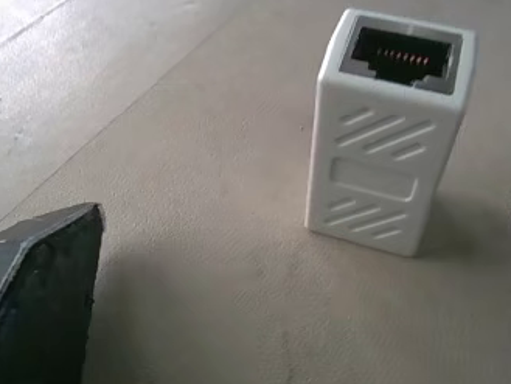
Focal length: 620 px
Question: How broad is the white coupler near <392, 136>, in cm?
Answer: 2.0 cm.

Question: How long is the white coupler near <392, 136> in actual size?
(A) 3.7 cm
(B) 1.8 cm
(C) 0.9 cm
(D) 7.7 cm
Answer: A

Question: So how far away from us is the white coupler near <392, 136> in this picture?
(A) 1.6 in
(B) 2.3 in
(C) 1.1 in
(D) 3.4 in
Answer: D

